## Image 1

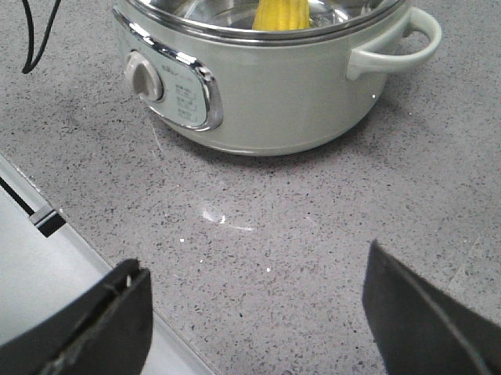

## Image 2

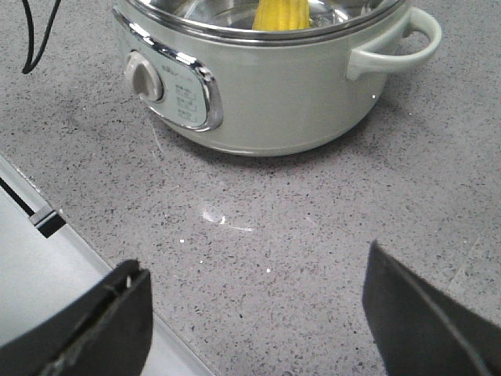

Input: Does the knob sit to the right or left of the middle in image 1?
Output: left
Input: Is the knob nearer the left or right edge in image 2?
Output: left
